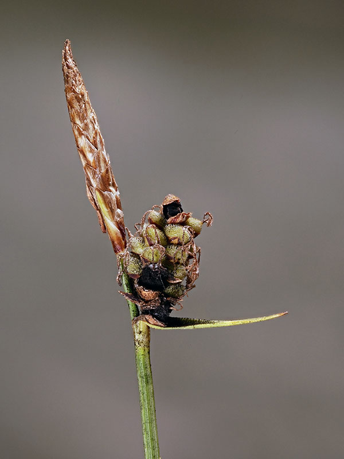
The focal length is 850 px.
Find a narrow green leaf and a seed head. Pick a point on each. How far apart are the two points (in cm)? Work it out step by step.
Narrow green leaf: at (210, 323), depth ≈ 8.6 cm
Seed head: at (163, 259), depth ≈ 9.0 cm
Gap in the image plane ≈ 0.8 cm
Depth gap = 9.0 − 8.6 = 0.4 cm
Straight-line distance = √(gap in the image plane² + depth gap²) = √(0.8² + 0.4²) = 0.9 cm
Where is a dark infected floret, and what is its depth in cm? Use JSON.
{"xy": [153, 277], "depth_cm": 9.1}
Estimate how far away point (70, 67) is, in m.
0.095
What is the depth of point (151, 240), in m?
0.090
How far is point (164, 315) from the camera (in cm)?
9.2
